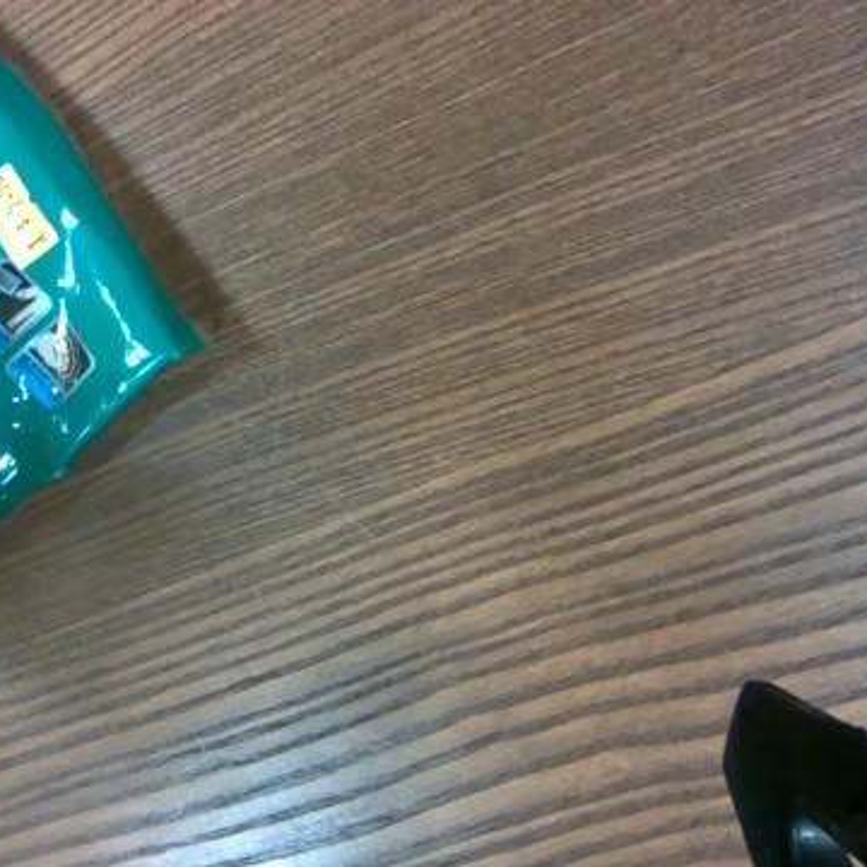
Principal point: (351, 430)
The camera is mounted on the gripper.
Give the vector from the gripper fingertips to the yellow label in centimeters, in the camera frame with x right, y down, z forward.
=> (-7.6, -8.4, 8.2)
